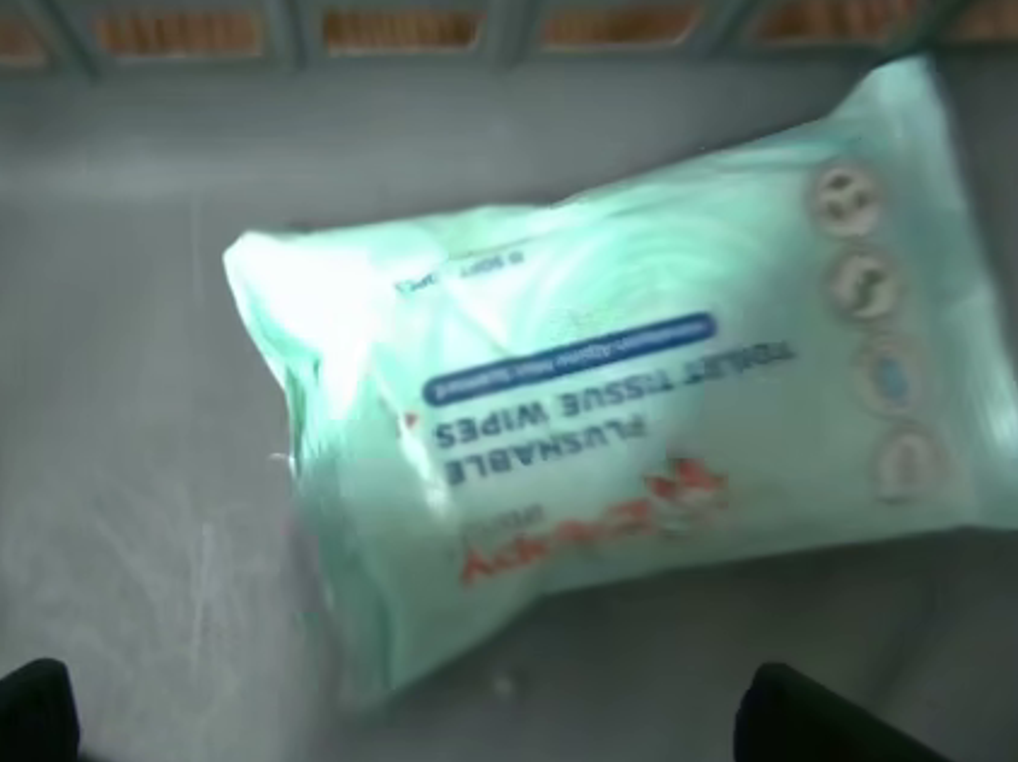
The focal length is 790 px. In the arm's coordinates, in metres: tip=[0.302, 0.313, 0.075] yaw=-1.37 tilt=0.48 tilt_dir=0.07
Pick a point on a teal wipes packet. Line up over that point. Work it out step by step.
Teal wipes packet: pixel (654, 377)
Spot straight below the gripper: (381, 637)
Gap right in the image: about 0.043 m
Gap up in the image: about 0.043 m
Image right, in the arm's axes = (cos(yaw), sin(yaw)) = (cos(-1.37), sin(-1.37)) = (0.199, -0.980)
Image up, in the arm's axes = (-sin(yaw), cos(yaw)) = (0.980, 0.199)
Move = gap right * image right + gap up * image up = 0.043 * (0.199, -0.980) + 0.043 * (0.980, 0.199) = (0.051, -0.034) m
Goal = tip + move = (0.302, 0.313) + (0.051, -0.034) = (0.353, 0.279) m
Distance to move = sqrt(0.051^2 + (-0.034)^2) = 0.061 m
Lined up to begin with (within 0.02 m)? 0.061 >= 0.02, so no
